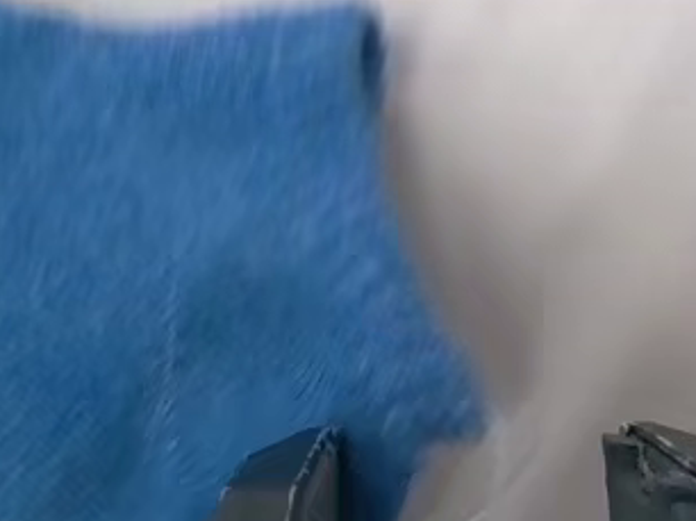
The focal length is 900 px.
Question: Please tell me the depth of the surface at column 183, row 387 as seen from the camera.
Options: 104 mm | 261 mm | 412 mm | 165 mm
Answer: 104 mm

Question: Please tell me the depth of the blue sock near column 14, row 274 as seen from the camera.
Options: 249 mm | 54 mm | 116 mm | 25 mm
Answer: 116 mm

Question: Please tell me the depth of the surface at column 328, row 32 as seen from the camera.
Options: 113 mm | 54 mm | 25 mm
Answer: 113 mm

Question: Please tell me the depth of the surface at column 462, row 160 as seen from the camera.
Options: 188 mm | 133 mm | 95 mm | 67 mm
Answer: 133 mm

